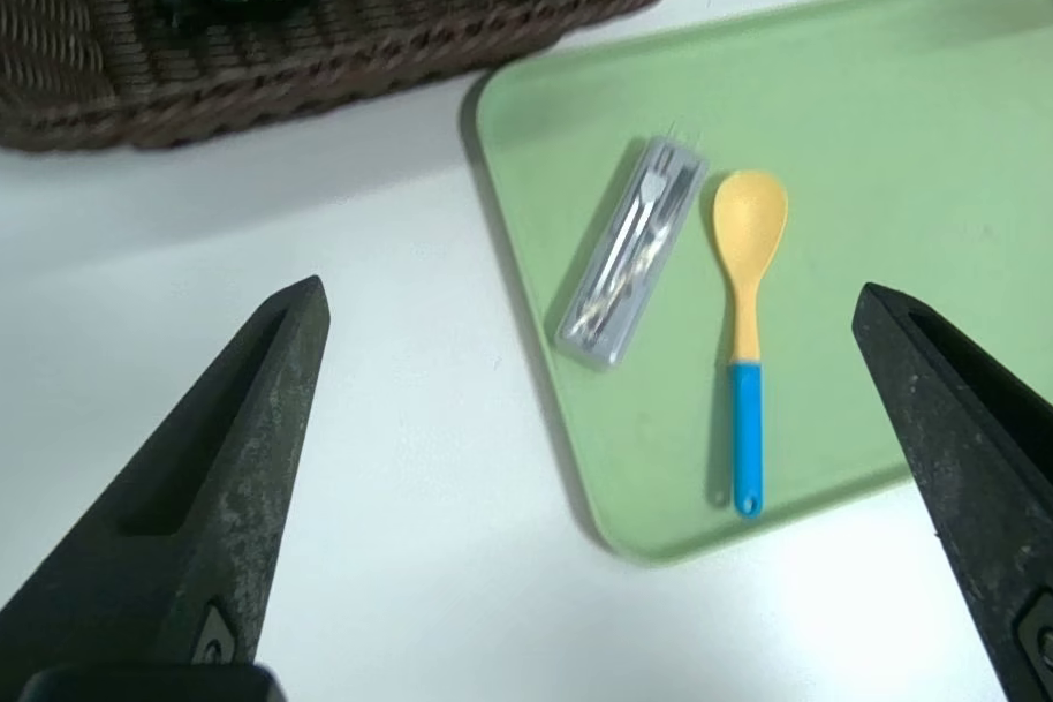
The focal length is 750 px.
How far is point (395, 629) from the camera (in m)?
0.35
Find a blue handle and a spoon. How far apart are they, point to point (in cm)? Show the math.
Blue handle: at (747, 369), depth ~ 37.4 cm
Spoon: at (751, 202), depth ~ 39.6 cm
Difference in the image plane ~ 8.8 cm
Depth difference = 39.6 - 37.4 = 2.2 cm
Total distance = sqrt(difference in the image plane**2 + depth difference**2) = sqrt(8.8**2 + 2.2**2) = 9.1 cm
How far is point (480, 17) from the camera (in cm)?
29.9
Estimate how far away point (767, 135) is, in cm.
41.5
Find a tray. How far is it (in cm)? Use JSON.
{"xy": [915, 96], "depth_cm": 43.2}
